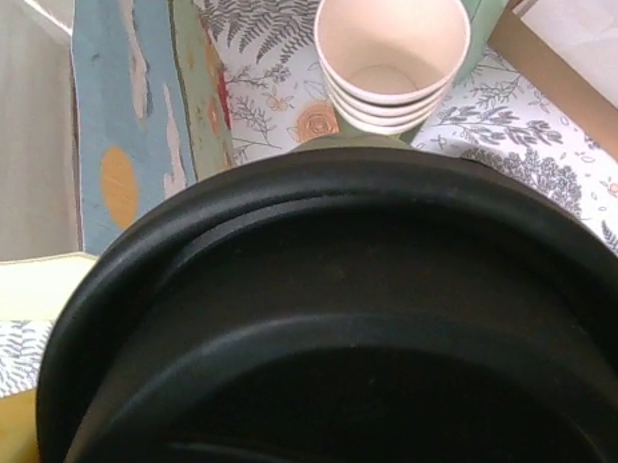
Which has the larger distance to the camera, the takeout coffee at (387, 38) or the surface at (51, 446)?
the takeout coffee at (387, 38)
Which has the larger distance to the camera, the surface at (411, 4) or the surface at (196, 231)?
the surface at (411, 4)
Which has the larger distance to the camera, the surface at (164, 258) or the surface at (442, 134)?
the surface at (442, 134)
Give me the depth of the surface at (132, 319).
68 millimeters
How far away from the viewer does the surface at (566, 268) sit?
59 millimeters
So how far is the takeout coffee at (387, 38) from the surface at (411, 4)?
33 millimeters
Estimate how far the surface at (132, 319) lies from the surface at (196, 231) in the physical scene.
16 millimeters
